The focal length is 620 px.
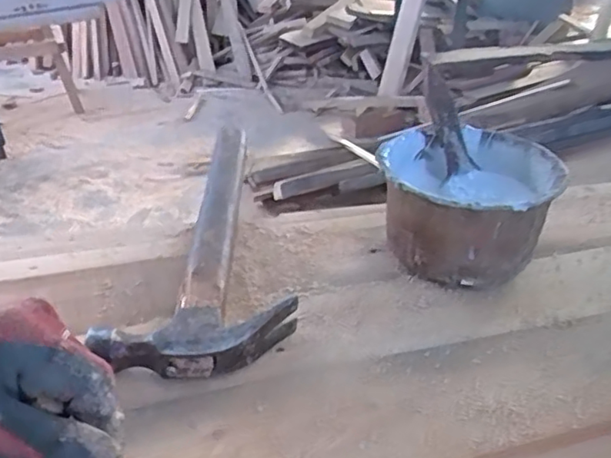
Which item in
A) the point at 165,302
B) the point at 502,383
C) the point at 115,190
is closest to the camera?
the point at 502,383

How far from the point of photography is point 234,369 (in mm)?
385

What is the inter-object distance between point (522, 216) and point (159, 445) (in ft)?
0.918

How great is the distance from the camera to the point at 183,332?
0.380 metres

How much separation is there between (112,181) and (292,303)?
2.424 m

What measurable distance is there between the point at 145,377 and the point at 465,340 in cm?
21.3

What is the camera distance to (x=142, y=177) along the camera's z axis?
2639 mm

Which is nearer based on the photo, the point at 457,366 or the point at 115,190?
the point at 457,366

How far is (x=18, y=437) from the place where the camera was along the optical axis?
277mm

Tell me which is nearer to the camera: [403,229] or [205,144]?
[403,229]

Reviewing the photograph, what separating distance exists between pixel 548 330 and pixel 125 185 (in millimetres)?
2404

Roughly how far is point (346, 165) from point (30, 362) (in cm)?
212.8

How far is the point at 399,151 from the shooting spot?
52.0 centimetres

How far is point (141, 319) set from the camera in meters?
0.427

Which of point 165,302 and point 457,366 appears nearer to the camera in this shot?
point 457,366

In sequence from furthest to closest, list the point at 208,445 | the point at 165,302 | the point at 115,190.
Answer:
the point at 115,190
the point at 165,302
the point at 208,445

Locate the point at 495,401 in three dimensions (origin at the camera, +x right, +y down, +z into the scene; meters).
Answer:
(0.116, 0.105, 0.376)

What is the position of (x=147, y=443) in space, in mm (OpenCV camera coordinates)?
(-86, 117, 335)

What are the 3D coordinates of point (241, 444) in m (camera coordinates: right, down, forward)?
(-0.035, 0.118, 0.337)

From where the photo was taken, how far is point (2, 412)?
28.1 centimetres

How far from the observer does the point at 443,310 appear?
45.3 cm

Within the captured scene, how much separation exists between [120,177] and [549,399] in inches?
98.15

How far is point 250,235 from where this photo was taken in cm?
52.2
